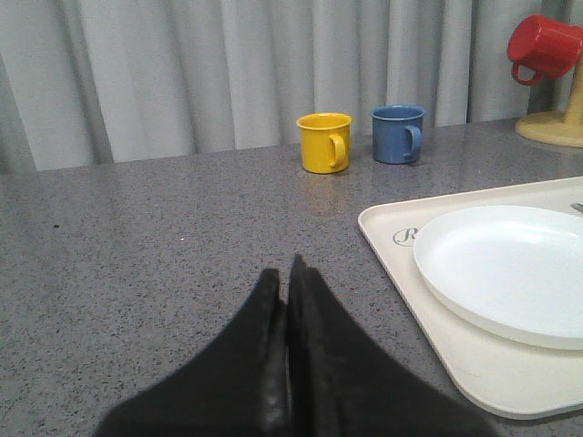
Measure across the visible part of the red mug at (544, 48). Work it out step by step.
True size ~ 9.0 cm
Opposite edges: (535, 83), (553, 20)
Size in the image = sqrt((553 - 535)**2 + (83 - 20)**2) = 66 px
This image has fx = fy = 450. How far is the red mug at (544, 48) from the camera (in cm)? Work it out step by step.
Depth = focal length * true size / size in the image = 450 * 9.0 / 66 = 61.4 cm
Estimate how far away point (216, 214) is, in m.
0.534
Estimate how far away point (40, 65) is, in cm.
65.3
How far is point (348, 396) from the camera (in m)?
0.063
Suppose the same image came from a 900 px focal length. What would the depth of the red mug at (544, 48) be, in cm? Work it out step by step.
Depth = focal length * true size / size in the image = 900 * 9.0 / 66 = 122.7 cm
